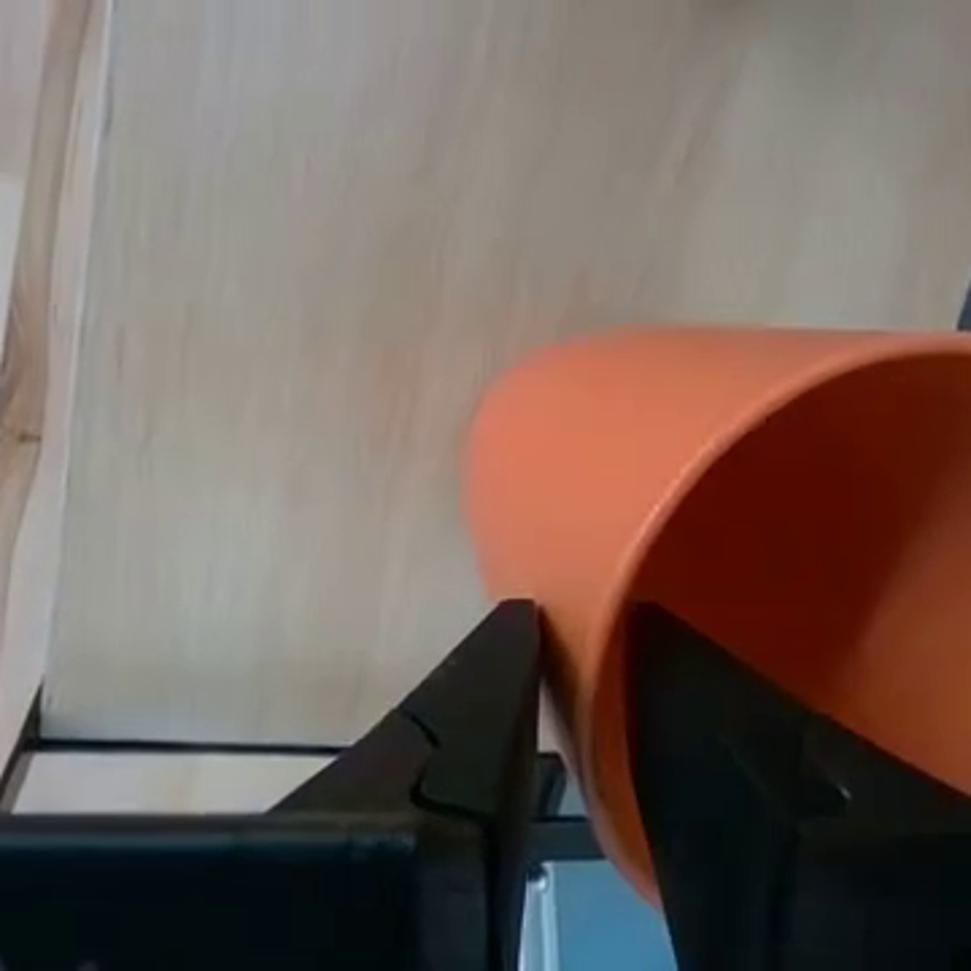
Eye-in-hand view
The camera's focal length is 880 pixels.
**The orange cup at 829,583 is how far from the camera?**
Close to 15.2 cm.

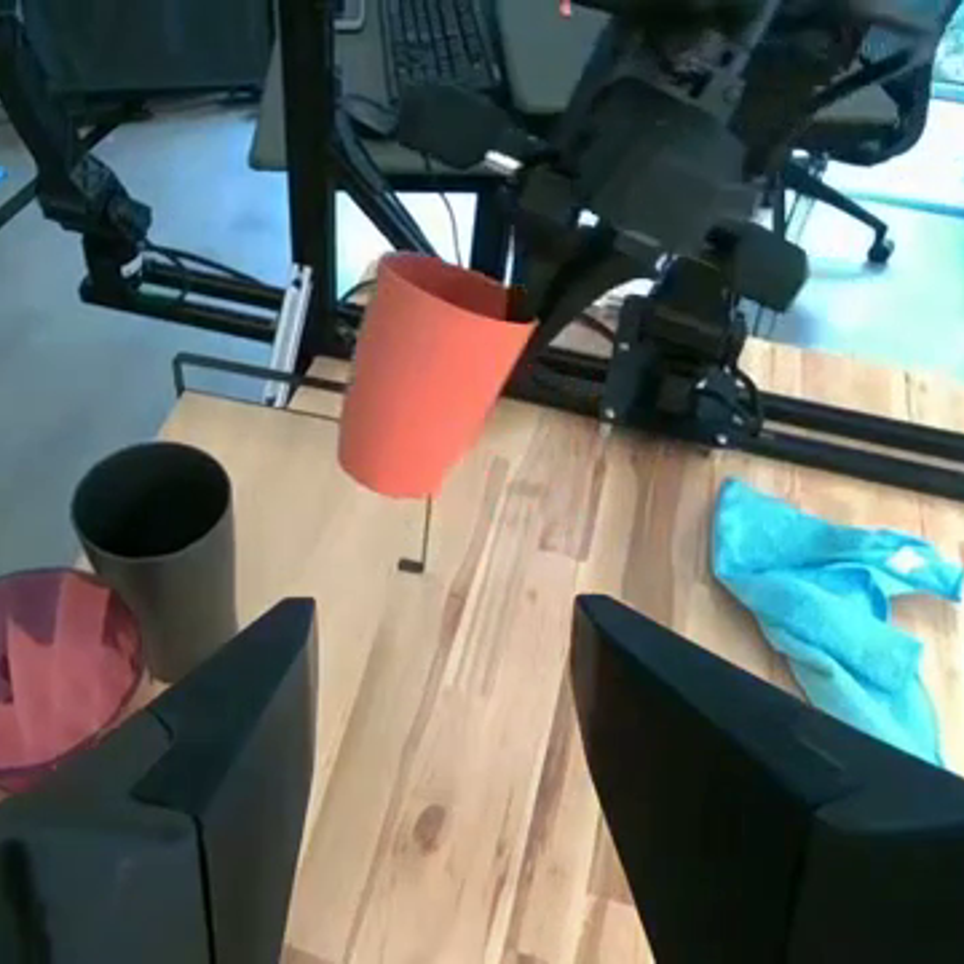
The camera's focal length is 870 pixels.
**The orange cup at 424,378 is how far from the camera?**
Close to 38.7 cm.

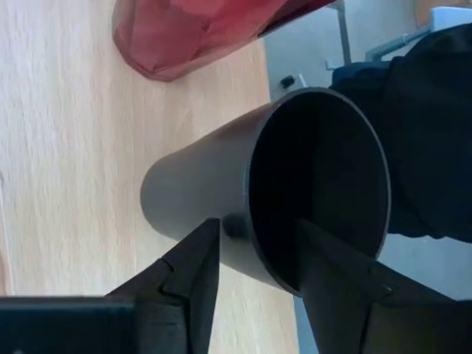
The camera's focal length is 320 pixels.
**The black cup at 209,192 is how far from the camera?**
Close to 11.4 cm.

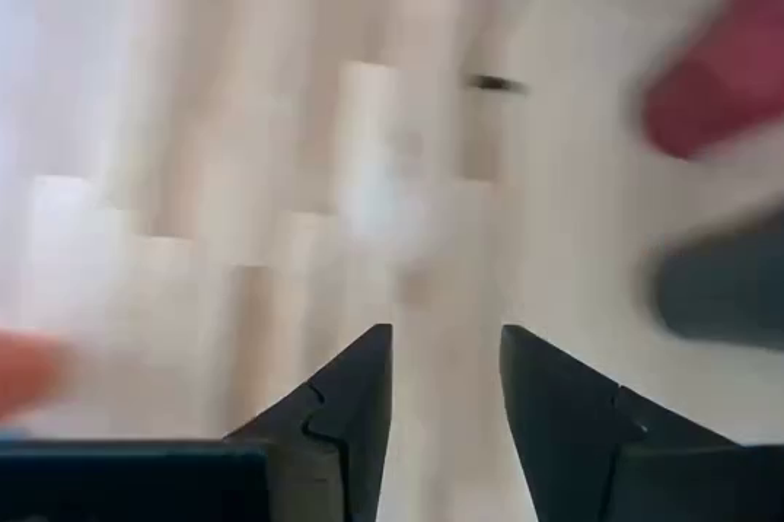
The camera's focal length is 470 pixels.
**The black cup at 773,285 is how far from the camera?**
Close to 20.1 cm.

